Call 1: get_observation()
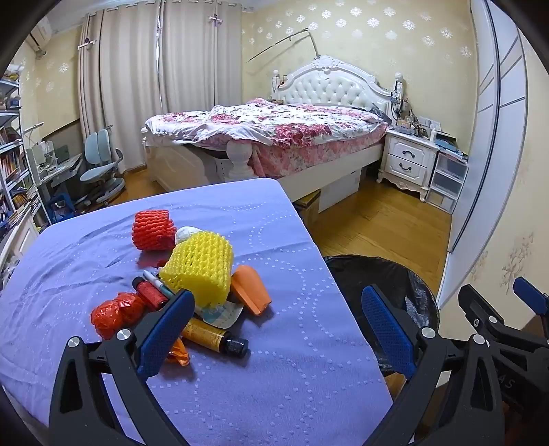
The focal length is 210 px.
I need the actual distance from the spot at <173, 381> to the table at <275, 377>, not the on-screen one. 9.7 cm
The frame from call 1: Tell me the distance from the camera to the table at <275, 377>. 15.4 cm
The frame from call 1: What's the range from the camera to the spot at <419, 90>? 143.2 cm
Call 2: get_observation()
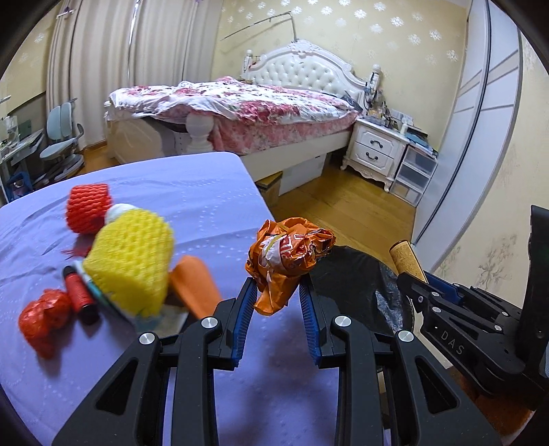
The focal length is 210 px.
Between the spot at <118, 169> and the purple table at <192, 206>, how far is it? 23.1 cm
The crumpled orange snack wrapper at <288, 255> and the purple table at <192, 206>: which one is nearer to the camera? The crumpled orange snack wrapper
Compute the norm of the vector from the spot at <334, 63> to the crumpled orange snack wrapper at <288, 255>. 257.8 cm
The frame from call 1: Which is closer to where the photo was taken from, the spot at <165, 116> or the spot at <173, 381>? The spot at <173, 381>
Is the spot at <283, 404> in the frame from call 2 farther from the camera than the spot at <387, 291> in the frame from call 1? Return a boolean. False
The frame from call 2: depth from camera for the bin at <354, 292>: 41.1 cm
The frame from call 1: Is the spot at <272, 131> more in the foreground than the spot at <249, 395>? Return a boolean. False
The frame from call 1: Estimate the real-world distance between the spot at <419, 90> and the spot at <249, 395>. 256.1 cm
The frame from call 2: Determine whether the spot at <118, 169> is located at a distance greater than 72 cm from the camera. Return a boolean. False
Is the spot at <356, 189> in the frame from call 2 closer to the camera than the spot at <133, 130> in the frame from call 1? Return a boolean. True
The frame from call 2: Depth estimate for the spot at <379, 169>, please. 173.2 cm
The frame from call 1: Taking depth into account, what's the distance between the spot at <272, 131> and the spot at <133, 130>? 240.7 cm
